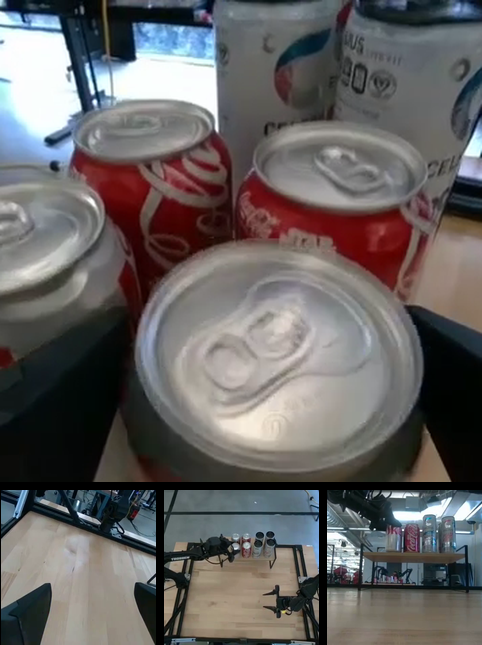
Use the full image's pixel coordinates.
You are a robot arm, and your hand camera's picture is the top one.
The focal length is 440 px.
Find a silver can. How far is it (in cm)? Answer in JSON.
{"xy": [275, 337], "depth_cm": 8.3}
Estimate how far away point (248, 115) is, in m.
0.207
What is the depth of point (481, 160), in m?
0.620
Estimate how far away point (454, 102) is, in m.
0.159
